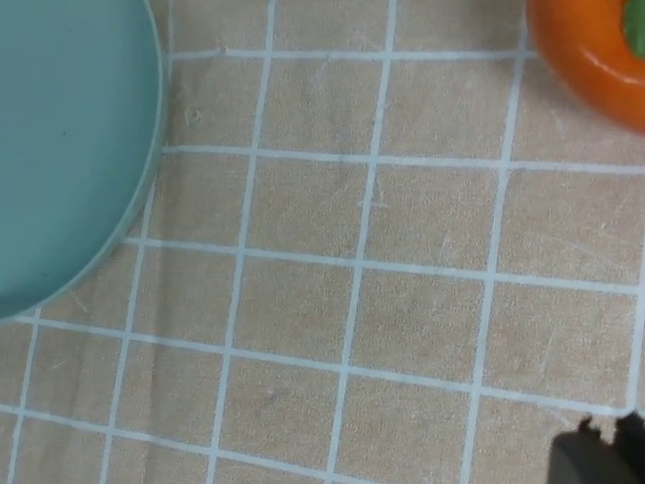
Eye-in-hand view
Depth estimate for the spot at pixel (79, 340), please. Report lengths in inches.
The camera is 15.3 in from the spot at pixel (79, 340).
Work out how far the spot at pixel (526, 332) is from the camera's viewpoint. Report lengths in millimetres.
Depth: 321 mm.
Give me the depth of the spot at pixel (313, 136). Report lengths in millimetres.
Around 365 mm.
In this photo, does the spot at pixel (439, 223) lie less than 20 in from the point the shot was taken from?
yes
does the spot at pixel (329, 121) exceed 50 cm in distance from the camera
no
